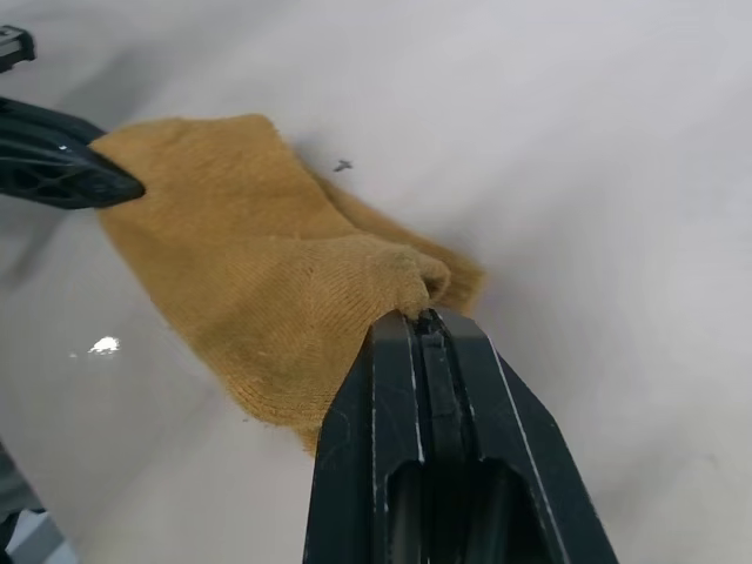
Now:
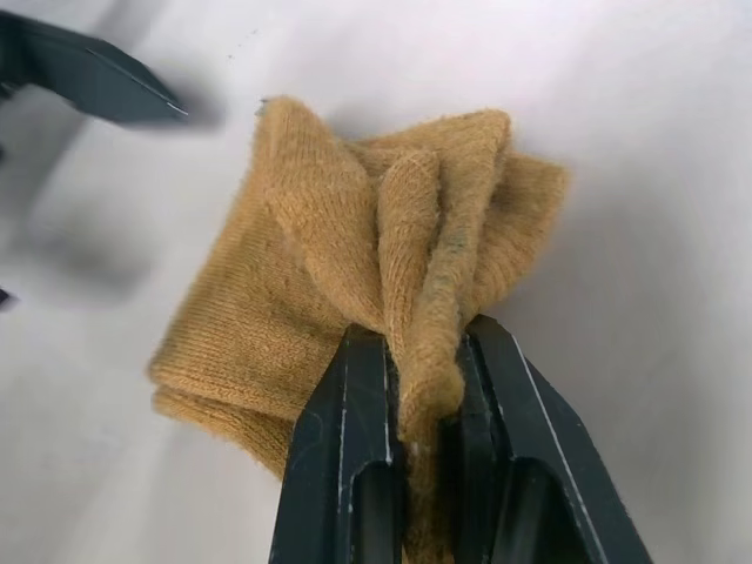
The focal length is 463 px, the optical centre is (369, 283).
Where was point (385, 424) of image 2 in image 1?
on the gripper
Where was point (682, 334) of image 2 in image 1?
[593, 377]
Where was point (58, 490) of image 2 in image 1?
[157, 419]
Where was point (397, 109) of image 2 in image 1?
[442, 200]
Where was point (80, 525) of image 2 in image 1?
[177, 445]
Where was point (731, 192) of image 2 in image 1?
[632, 302]
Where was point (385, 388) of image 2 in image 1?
on the gripper
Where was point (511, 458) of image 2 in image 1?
on the gripper
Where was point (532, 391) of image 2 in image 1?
on the gripper
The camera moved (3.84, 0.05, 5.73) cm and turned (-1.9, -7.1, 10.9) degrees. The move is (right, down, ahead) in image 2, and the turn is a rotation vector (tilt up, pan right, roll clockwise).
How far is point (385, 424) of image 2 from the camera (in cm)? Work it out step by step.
Same point in image 1: it moves with the camera, so can't triangulate
Depth ≈ 6.0 cm
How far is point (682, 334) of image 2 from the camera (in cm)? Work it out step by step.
Same point in image 1: (593, 377)
Lens distortion: small
Corrected for the turn = (593, 377) rotated by (1.9, 7.1, -10.9) degrees = (681, 315)
Disparity in y = 315 - 334 = -19 px
Pixels from centre = 315 - 283 = 32 px
Depth = (focal length * move down - pixels from centre * move ahead) / disparity = (463 * 0.05 - 32 * 5.73) / (-19) = (23.15 - 183.36) / (-19) = -160.21 / (-19) = 8.4 cm
